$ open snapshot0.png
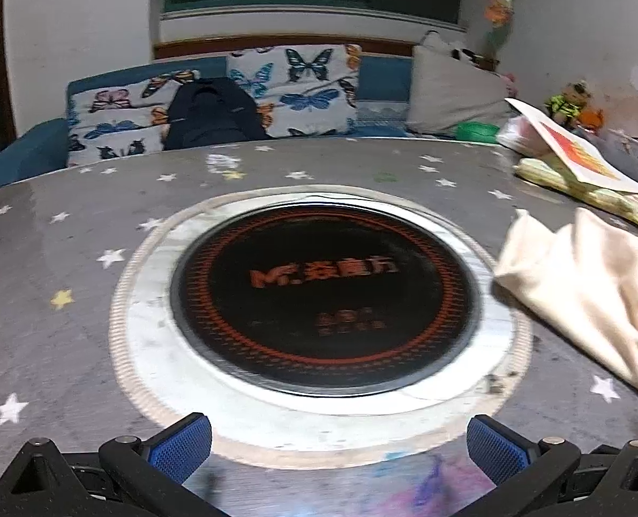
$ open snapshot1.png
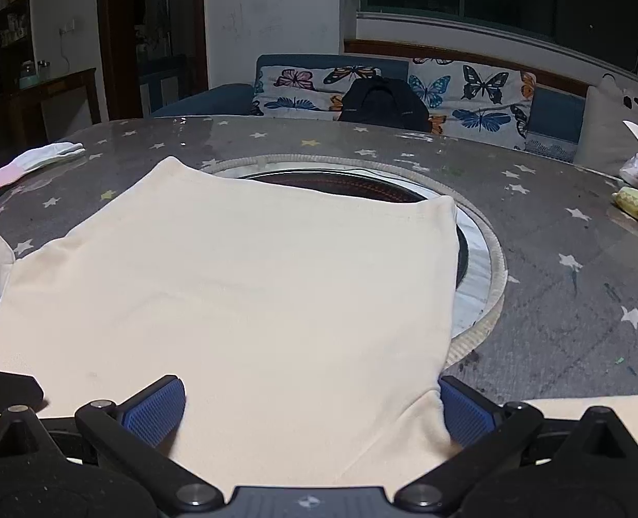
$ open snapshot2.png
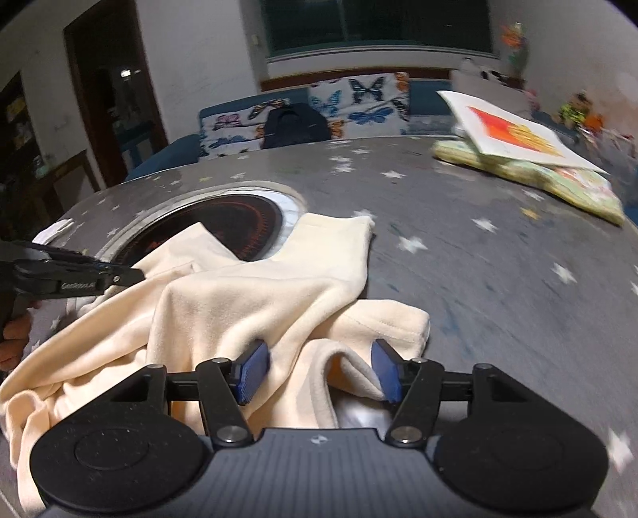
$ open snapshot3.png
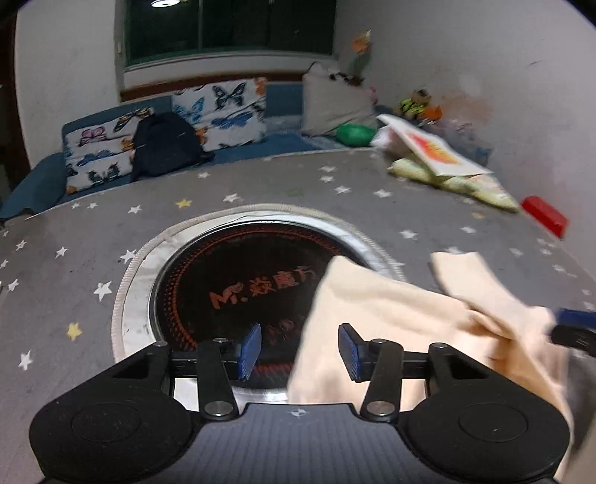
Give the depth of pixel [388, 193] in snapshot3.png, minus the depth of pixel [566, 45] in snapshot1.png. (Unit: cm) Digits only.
-147.0
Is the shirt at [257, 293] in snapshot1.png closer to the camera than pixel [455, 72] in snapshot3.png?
yes
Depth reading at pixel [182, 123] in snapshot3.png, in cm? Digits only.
127.9
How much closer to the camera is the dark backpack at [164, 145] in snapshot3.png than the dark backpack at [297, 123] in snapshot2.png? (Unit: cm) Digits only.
21.4
